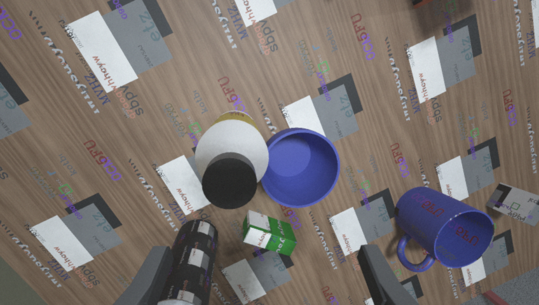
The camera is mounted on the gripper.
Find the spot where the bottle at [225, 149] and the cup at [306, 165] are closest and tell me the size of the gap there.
4 mm
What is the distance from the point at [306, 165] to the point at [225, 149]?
184 mm
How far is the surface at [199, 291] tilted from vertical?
0°
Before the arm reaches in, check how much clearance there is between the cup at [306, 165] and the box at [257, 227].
48 mm
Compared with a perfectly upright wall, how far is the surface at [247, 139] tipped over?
23°
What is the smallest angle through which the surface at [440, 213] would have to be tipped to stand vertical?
1°
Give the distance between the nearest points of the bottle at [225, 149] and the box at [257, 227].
80 mm
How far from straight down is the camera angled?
16°
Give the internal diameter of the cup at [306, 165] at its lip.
82 mm
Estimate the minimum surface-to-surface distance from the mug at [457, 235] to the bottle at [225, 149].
229 mm
